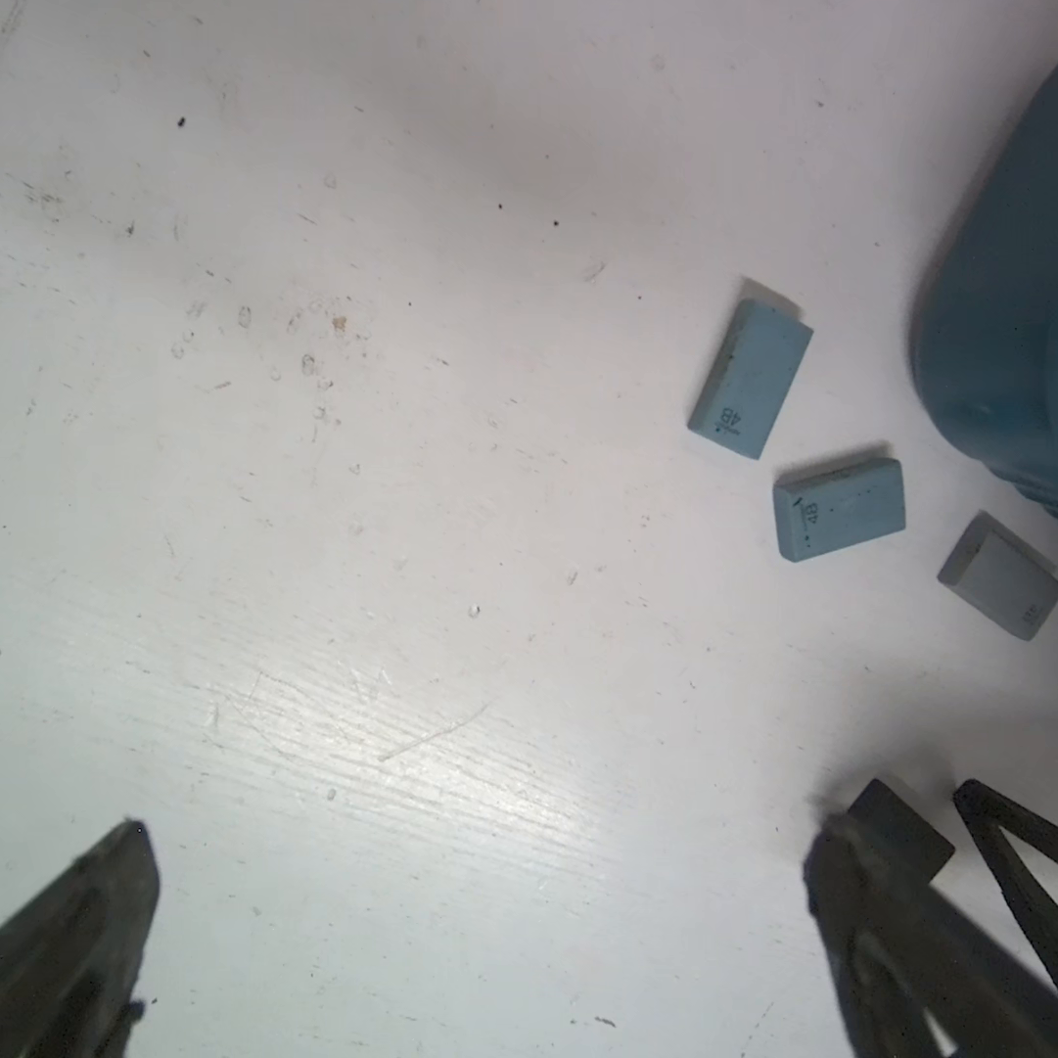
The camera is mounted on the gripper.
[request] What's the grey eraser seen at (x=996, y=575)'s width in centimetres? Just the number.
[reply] 3
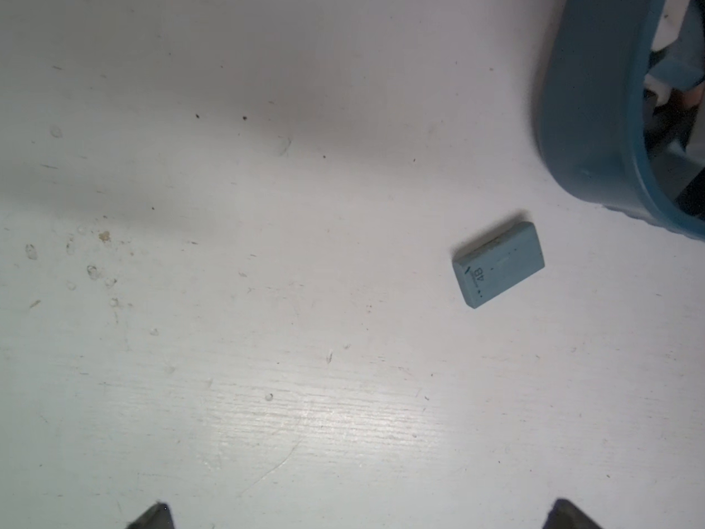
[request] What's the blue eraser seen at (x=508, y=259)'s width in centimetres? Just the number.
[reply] 3
